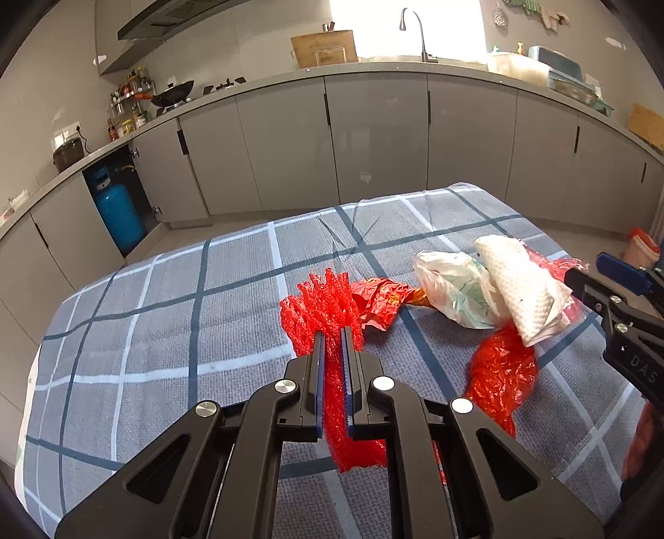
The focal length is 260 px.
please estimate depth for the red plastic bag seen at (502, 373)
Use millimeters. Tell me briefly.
138 millimetres, roughly.
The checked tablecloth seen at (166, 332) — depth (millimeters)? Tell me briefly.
Somewhere near 243 millimetres.
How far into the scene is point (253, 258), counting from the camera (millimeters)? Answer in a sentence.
The camera is 320 millimetres from point (253, 258).
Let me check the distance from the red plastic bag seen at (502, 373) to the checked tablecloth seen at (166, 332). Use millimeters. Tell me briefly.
Looks like 323 millimetres.
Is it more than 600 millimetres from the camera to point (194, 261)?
No.
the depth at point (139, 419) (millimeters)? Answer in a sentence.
The camera is 163 millimetres from point (139, 419).
